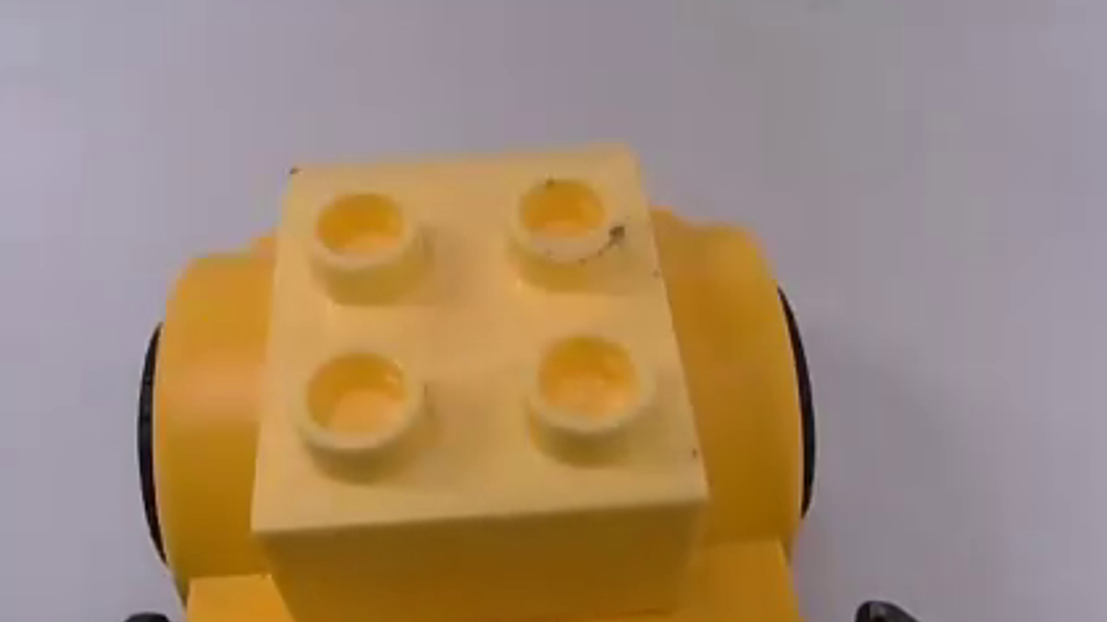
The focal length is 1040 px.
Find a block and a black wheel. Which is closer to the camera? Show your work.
Block: pixel (483, 452), depth ~ 7.4 cm
Black wheel: pixel (143, 430), depth ~ 9.5 cm
Depths: 7.4 < 9.5
Answer: block
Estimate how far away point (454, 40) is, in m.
0.170
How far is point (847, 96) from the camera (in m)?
0.158
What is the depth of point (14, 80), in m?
0.167
